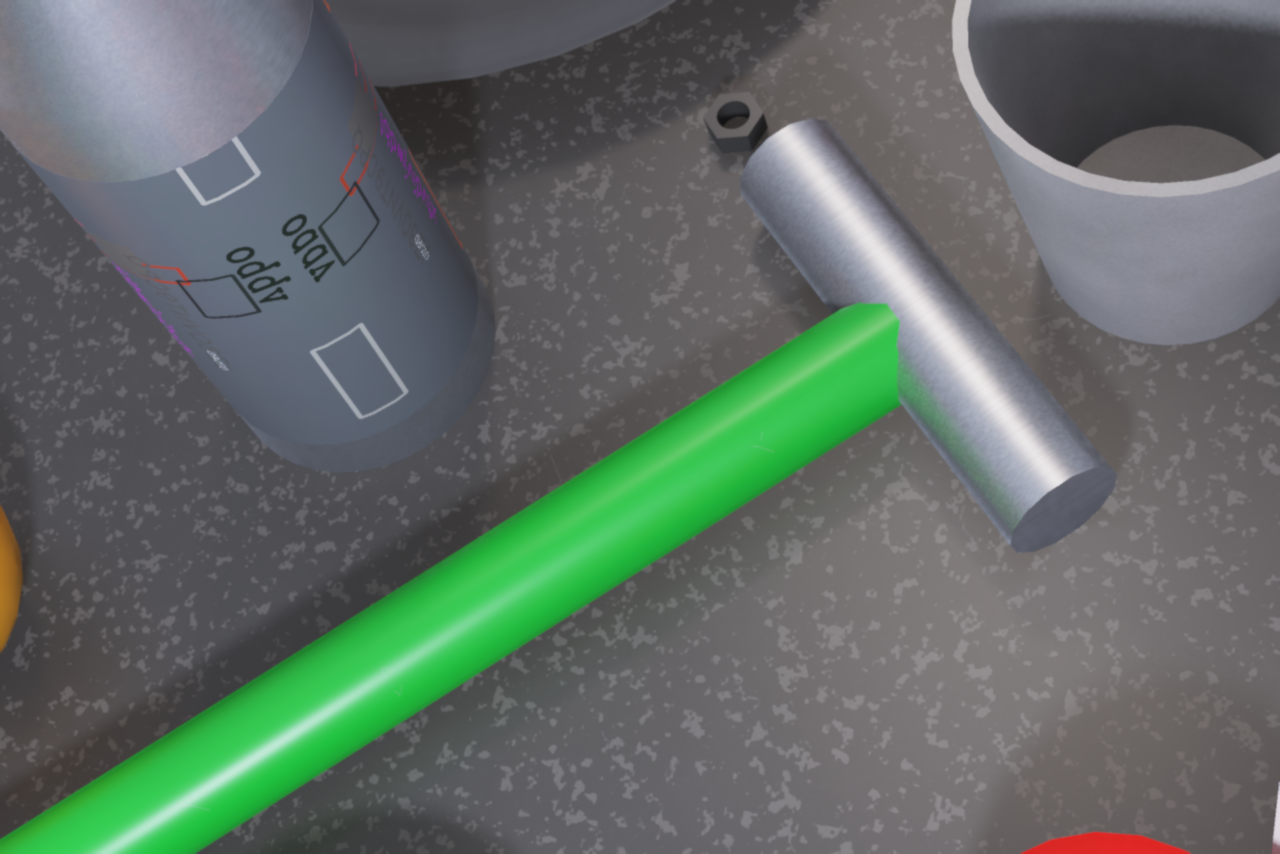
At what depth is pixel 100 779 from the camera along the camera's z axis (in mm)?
471

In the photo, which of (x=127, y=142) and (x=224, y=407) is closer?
(x=127, y=142)

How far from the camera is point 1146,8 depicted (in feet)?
1.565

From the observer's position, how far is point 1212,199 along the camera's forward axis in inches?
16.19

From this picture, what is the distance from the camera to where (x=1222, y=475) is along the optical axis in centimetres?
46.8

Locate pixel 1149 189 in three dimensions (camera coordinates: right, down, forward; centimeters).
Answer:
(9.5, -4.4, 41.1)

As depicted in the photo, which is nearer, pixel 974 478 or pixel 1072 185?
pixel 1072 185

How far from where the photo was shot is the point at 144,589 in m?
0.515

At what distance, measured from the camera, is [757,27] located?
549mm

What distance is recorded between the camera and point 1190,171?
499 mm

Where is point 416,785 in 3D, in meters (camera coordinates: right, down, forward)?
(-0.049, 0.078, 0.477)

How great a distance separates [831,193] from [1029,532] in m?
0.090

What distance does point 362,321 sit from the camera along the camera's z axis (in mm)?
468

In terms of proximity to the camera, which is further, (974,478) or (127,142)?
(974,478)

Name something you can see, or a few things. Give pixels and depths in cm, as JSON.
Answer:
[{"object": "nut", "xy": [732, 110], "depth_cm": 53.5}]

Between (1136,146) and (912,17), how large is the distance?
6.9cm

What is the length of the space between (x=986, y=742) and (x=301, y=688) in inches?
5.68
